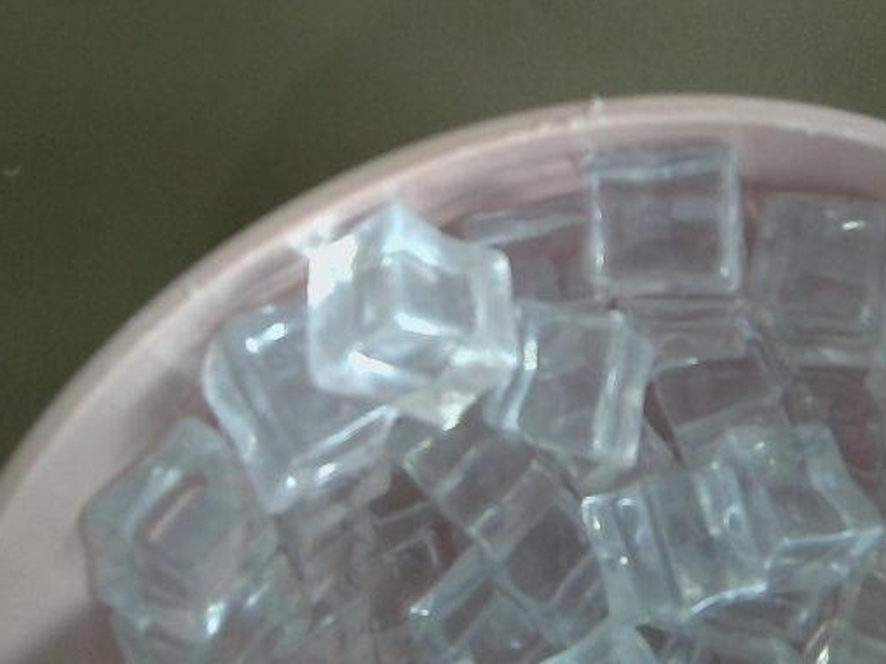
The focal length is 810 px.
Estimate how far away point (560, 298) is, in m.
0.128
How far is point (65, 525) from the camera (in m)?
0.112
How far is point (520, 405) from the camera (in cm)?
13.3
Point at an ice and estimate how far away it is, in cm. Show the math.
Location: (410, 307)
Edges: (307, 282), (516, 342)
Size in the image = √((516 − 307)² + (342 − 282)²) = 217 px
True size ≈ 3.2 cm
Depth = focal length × true size ÷ size in the image = 810 × 3.2 ÷ 217 = 11.9 cm
